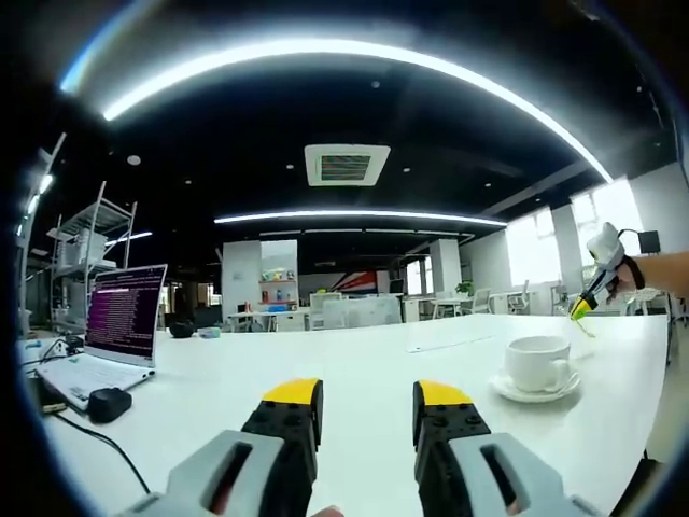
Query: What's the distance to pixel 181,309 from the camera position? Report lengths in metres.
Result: 4.01 m.
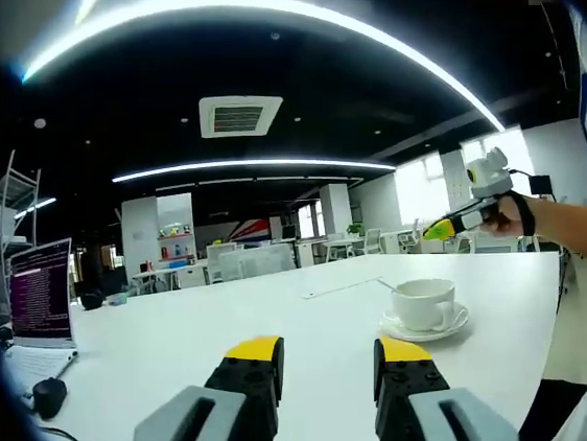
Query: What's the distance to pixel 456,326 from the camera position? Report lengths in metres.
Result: 0.21 m.
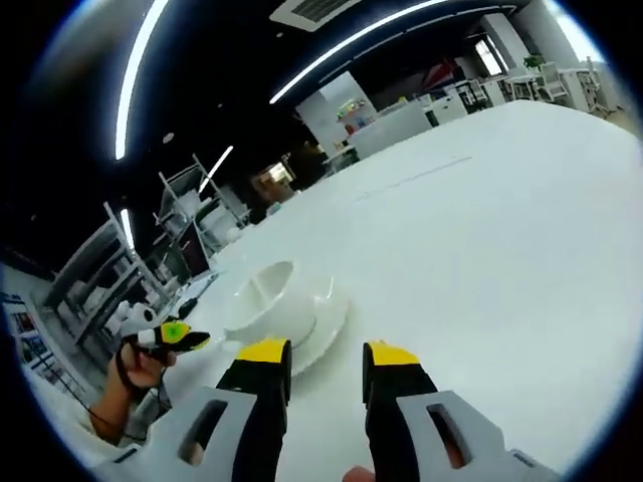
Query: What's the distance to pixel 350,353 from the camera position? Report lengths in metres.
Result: 0.16 m.
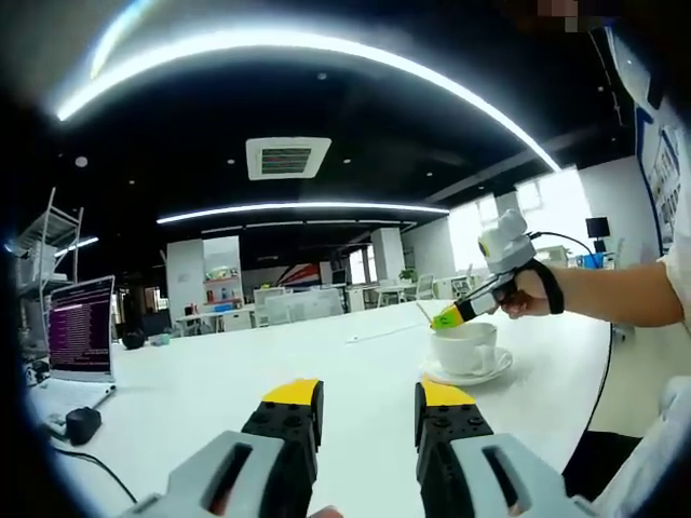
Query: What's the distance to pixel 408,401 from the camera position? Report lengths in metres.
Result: 0.26 m.
